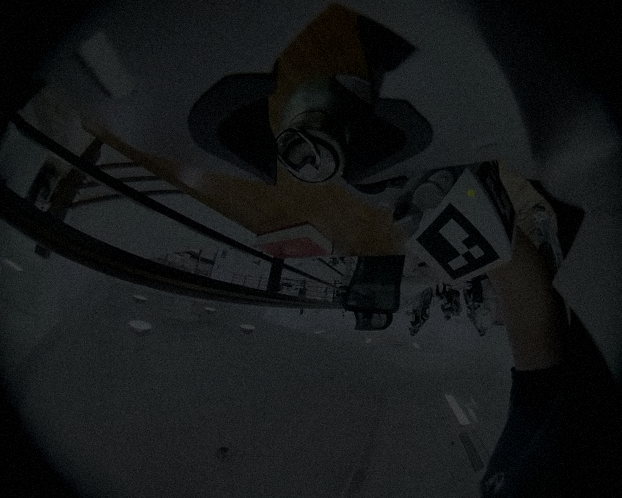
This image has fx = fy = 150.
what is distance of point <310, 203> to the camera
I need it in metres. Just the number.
0.338
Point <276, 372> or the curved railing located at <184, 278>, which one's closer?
curved railing located at <184, 278>
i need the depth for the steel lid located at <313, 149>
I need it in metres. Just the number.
0.080
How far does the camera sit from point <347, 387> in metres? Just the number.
2.789
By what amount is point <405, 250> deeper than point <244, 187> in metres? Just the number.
0.194
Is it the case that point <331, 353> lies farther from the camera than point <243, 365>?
Yep
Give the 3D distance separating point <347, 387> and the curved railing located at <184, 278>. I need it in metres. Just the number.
4.209
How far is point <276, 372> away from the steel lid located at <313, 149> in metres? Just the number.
4.587
